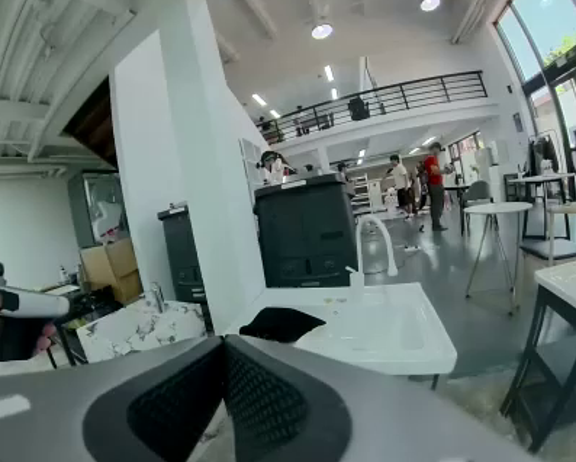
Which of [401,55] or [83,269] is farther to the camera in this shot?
[401,55]

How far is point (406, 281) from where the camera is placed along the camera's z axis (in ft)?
8.924

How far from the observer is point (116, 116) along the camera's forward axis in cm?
128.5

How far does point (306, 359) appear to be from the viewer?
0.261 ft

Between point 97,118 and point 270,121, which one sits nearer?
point 97,118

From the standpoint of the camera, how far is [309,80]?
549.3 cm

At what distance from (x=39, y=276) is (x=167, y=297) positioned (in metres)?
2.683

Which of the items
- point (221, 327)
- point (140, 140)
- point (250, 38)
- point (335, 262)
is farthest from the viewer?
point (250, 38)

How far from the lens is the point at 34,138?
1.465 meters

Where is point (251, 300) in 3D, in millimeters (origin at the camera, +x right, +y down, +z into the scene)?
(-162, 326, 1002)

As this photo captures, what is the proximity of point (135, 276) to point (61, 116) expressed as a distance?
6.674ft

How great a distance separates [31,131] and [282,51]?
5647 mm

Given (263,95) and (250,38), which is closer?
(250,38)

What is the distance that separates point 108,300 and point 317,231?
1603 millimetres

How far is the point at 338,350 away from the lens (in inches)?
33.56

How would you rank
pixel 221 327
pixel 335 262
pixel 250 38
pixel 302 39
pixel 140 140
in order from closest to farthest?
pixel 221 327
pixel 335 262
pixel 140 140
pixel 250 38
pixel 302 39

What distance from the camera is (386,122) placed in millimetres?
5355

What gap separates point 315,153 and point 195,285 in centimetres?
511.8

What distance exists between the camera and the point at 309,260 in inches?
50.28

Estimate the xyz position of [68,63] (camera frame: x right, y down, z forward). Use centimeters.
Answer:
(-179.7, -154.5, 101.0)

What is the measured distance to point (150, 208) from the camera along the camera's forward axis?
153.4cm

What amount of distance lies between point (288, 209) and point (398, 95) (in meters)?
5.999

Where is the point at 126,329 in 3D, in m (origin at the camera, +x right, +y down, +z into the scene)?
(-0.871, 0.570, 0.950)
